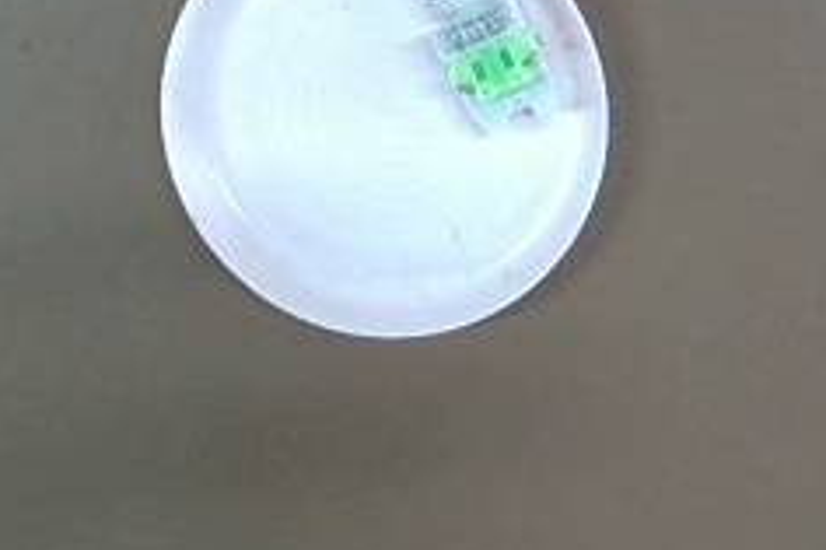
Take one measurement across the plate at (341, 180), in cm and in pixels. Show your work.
Actual span ≈ 18.6 cm
Opposite edges: (162, 113), (607, 113)
Apparent span = 607 − 162 = 445 px
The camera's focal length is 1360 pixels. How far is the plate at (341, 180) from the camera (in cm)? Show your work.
Distance = focal length × actual span / apparent span = 1360 × 18.6 / 445 = 56.8 cm
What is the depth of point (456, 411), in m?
0.595
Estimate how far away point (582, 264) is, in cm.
58.0
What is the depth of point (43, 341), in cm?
59.8
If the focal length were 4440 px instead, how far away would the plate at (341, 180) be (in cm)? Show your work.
Distance = focal length × actual span / apparent span = 4440 × 18.6 / 445 = 185.6 cm
